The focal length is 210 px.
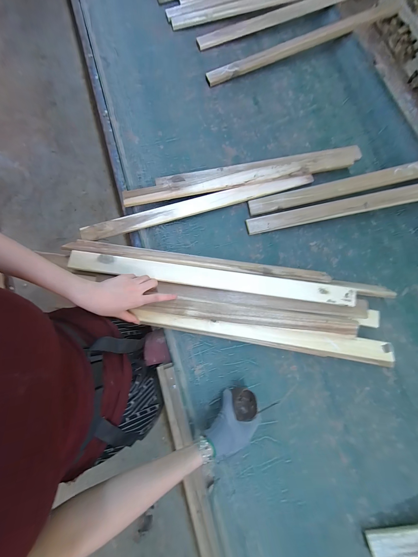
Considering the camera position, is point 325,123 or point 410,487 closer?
point 410,487

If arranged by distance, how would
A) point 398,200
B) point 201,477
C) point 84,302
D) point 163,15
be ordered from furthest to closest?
point 163,15
point 398,200
point 201,477
point 84,302

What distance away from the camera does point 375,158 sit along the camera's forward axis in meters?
0.599

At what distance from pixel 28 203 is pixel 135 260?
1.512 metres

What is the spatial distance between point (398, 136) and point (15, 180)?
202.7cm

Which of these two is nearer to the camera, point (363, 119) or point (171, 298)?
point (171, 298)

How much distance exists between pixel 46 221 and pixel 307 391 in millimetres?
1696

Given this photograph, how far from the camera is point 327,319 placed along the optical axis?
44.7 centimetres

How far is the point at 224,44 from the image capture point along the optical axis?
2.251ft

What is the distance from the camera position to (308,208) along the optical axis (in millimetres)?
546

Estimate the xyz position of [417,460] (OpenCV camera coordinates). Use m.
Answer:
(0.437, 0.382, 0.445)

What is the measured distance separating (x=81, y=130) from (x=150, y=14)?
3.533 ft

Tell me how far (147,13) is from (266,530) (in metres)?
1.478

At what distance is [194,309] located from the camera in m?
0.442

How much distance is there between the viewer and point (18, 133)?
5.198 feet

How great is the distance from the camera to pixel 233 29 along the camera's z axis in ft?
2.253

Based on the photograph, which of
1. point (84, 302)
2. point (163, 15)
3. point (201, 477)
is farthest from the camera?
point (163, 15)

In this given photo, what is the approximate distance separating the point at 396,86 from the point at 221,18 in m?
0.604

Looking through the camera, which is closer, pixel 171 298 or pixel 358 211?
pixel 171 298

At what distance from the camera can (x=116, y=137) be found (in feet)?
1.931

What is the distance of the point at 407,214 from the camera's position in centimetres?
56.6

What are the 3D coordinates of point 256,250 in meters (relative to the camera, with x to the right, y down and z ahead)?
(0.121, -0.073, 0.545)

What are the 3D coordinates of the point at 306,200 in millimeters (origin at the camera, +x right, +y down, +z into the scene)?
(253, -202, 551)
